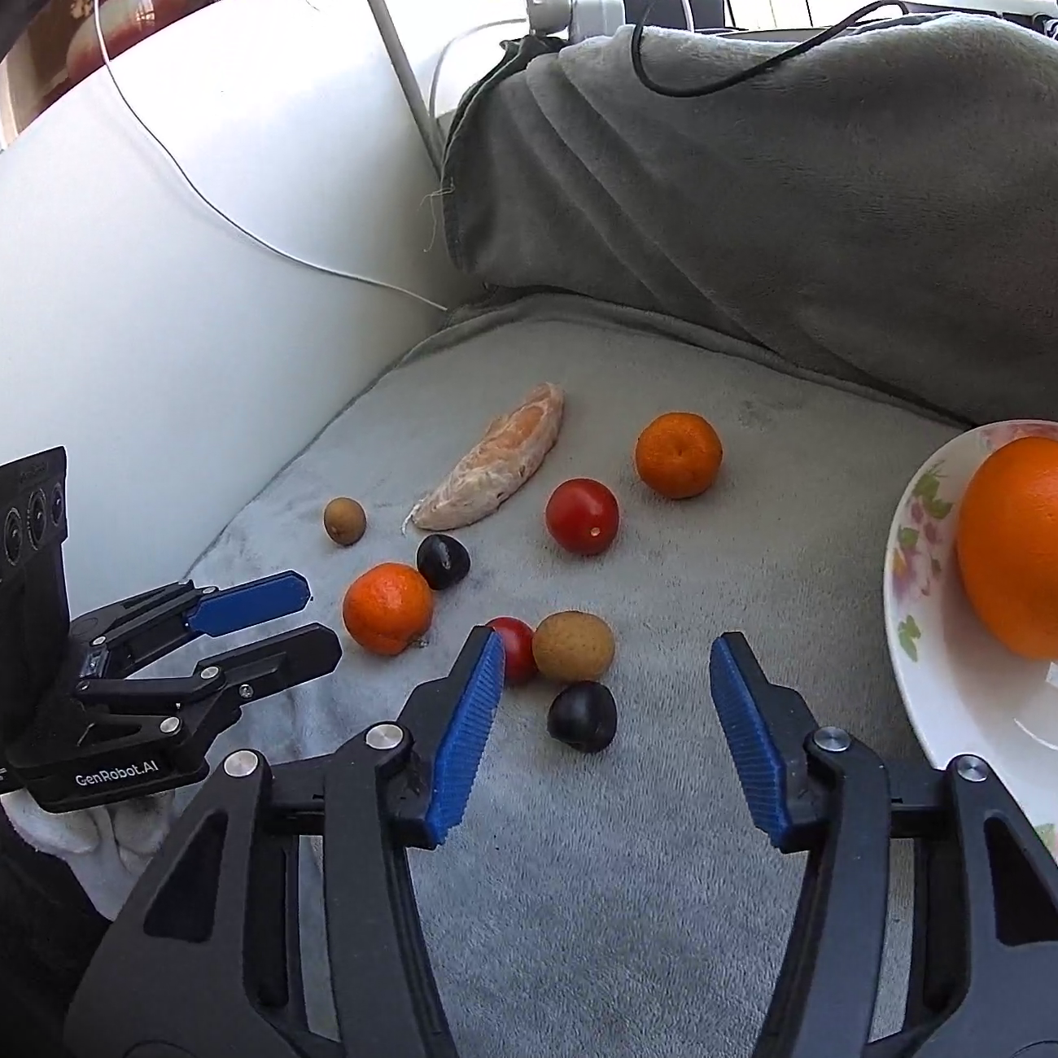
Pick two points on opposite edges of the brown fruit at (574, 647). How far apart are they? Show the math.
Actual size ≈ 2.8 cm
Endpoints: (532, 647), (614, 647)
Size in pixels = 614 - 532 = 82 px
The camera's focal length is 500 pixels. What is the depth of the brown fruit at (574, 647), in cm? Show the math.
Depth = focal length × actual size / size in pixels = 500 × 2.8 / 82 = 17.1 cm
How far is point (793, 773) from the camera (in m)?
0.068
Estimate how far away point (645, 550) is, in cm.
20.5
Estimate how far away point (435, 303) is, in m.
0.397
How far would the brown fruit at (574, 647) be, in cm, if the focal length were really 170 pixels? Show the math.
Depth = focal length × actual size / size in pixels = 170 × 2.8 / 82 = 5.8 cm
